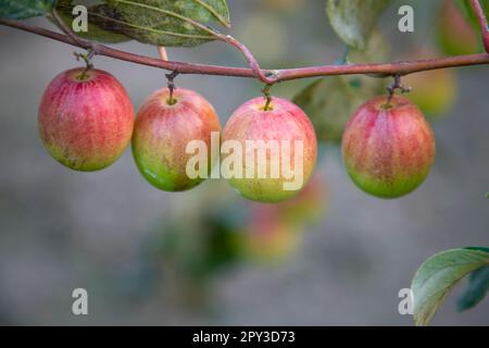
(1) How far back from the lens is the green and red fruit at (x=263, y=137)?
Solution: Somewhere near 36.0 centimetres.
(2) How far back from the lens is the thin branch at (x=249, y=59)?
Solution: Somewhere near 36.5 centimetres.
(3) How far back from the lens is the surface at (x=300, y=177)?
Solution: Somewhere near 36.8 centimetres.
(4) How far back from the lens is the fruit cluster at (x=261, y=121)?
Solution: Somewhere near 36.2 centimetres.
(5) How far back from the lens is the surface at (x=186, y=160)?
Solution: Somewhere near 38.2 centimetres.
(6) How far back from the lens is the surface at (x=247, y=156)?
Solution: Somewhere near 36.3 centimetres.
